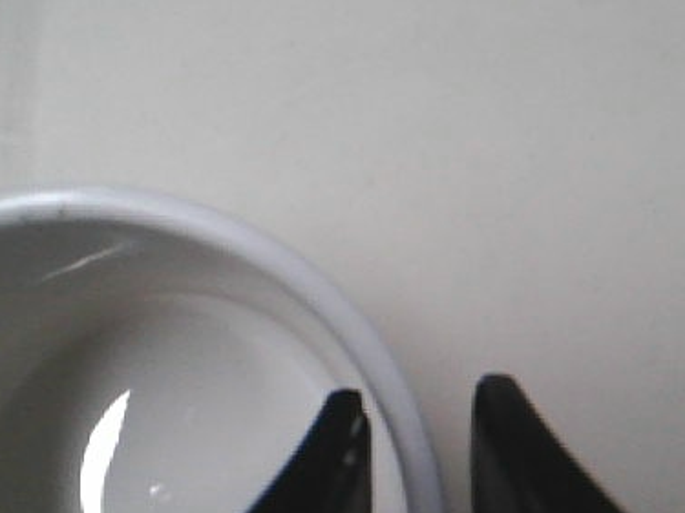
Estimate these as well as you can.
Q1. How much space is there between your fingertips and the plate at 569,64? Roughly is fine.
A1. Estimated at 13 cm.

